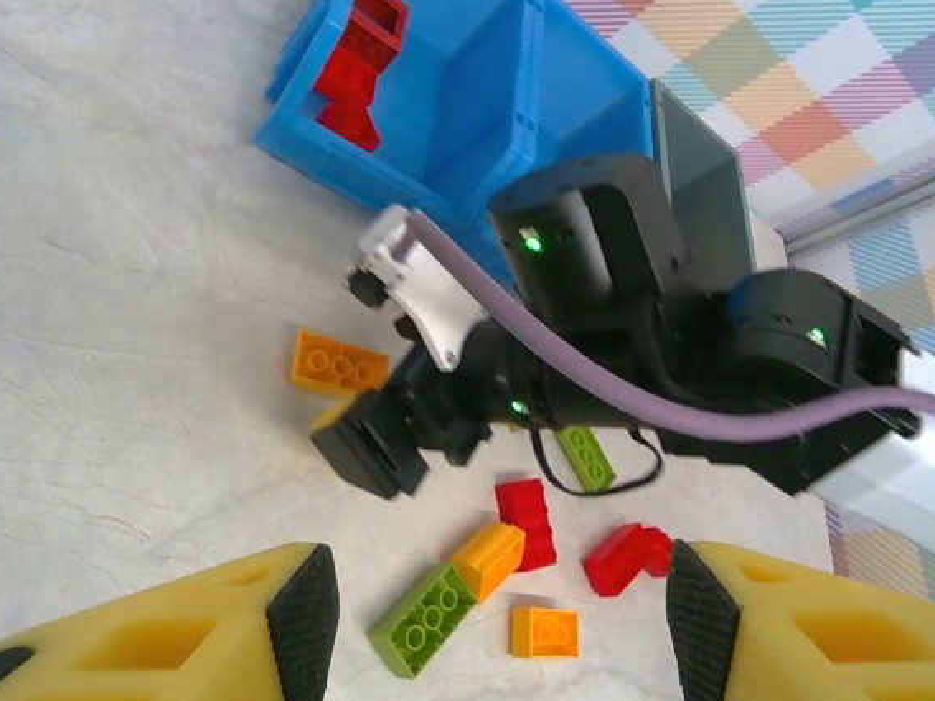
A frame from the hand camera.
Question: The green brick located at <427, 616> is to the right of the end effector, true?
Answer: Nope

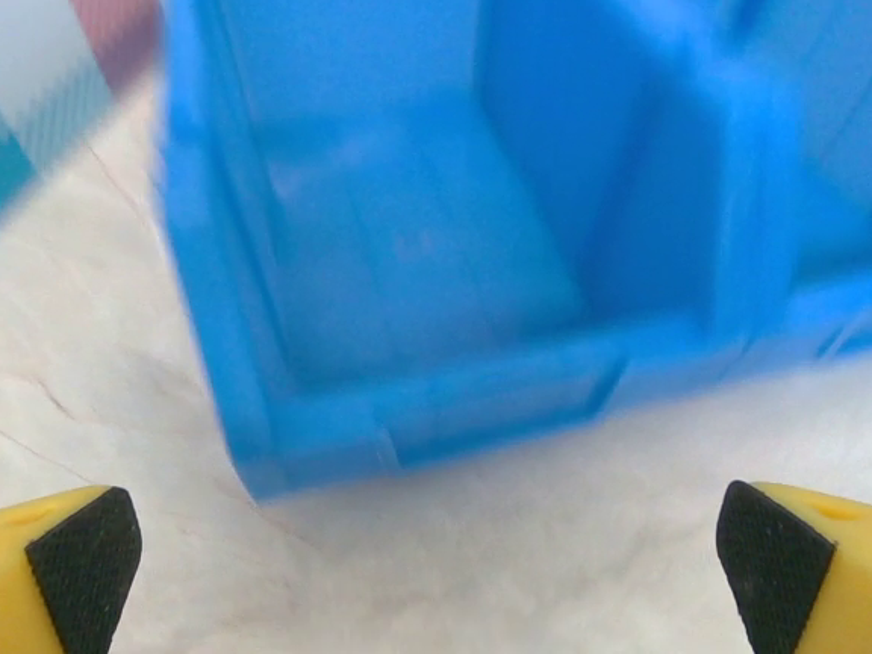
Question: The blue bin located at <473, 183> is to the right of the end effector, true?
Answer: Yep

